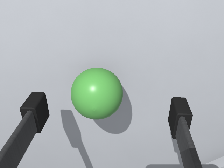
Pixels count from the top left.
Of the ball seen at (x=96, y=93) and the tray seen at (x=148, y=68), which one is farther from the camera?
The tray
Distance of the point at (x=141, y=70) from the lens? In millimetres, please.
About 143 millimeters
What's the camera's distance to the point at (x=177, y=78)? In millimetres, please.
About 145 millimeters
